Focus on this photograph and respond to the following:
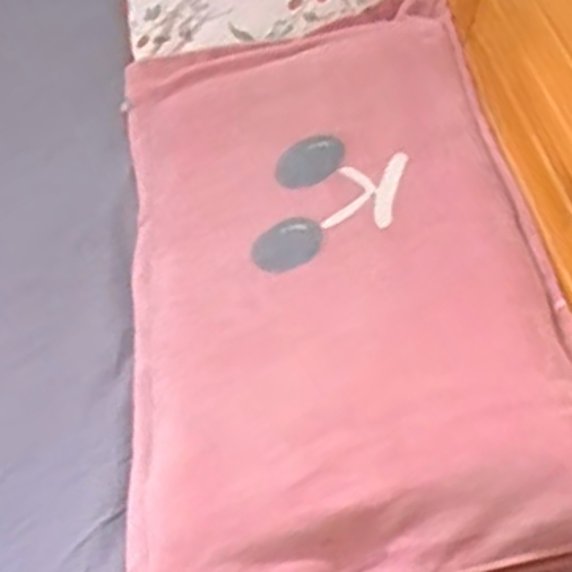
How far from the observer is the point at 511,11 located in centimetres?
103.7

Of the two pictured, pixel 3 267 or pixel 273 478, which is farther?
pixel 3 267

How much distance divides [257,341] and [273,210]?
0.561 feet

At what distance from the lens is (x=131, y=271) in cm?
110.5

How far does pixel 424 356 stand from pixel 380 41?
0.50 m

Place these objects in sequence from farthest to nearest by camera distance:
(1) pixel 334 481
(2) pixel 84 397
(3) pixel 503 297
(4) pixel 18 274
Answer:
(4) pixel 18 274 > (2) pixel 84 397 > (3) pixel 503 297 > (1) pixel 334 481

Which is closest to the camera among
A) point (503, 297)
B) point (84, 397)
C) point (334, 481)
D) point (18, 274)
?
point (334, 481)

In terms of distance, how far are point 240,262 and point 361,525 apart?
328 mm

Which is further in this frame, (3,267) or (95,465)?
(3,267)

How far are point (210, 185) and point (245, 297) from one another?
176mm

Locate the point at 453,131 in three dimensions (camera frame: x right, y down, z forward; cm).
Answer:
(19.6, -18.1, 107.3)

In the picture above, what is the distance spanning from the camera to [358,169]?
1.05 m

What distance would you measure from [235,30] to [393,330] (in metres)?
0.56

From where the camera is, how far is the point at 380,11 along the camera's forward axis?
4.026 ft

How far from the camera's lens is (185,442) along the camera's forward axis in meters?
0.89

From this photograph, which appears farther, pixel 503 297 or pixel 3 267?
pixel 3 267

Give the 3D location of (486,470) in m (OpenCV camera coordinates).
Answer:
(0.171, 0.157, 0.800)

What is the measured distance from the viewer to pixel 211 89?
1.23 m

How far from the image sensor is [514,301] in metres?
0.91

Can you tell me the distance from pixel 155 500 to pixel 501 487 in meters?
0.31

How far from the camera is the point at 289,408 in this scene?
2.837ft

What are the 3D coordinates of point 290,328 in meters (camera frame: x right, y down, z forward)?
(0.005, 0.042, 0.933)

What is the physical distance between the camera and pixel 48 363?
44.29 inches
